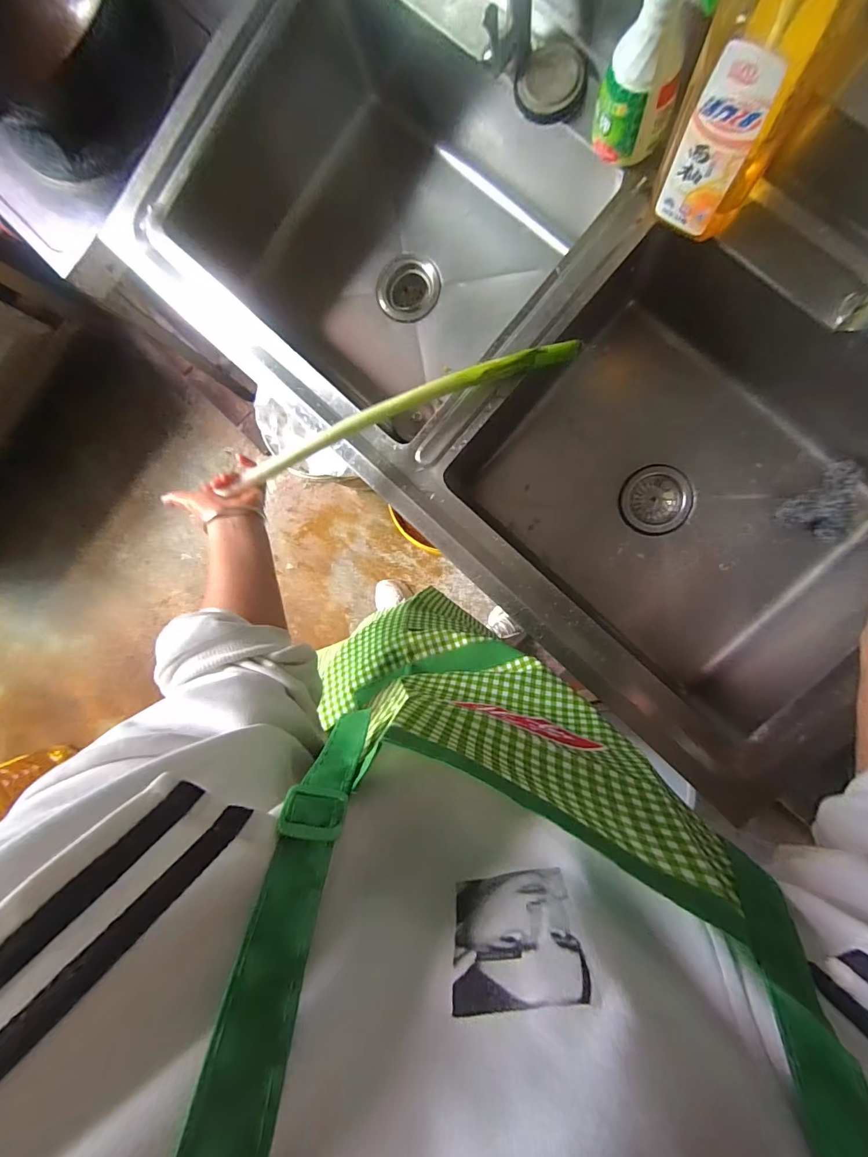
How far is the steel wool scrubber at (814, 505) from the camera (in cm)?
63.7
